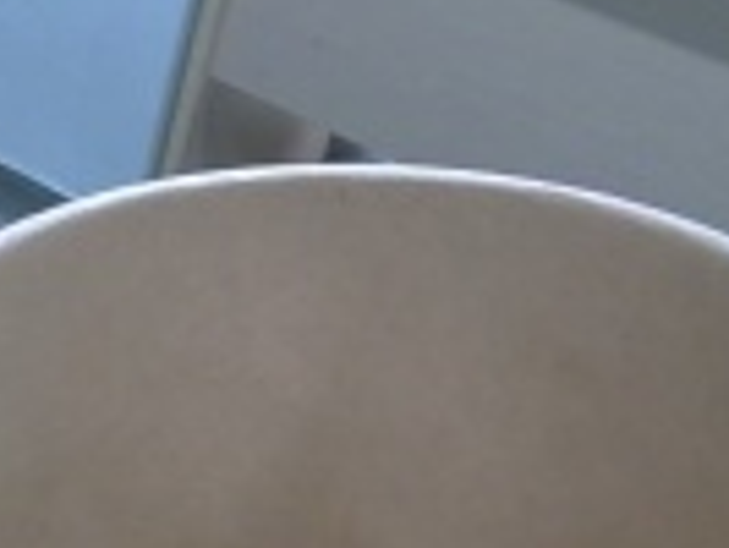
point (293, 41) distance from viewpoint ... 5 feet
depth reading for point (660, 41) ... 4 feet
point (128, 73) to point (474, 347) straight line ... 5 feet
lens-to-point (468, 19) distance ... 5 feet
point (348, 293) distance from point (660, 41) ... 4 feet
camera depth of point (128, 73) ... 5 feet
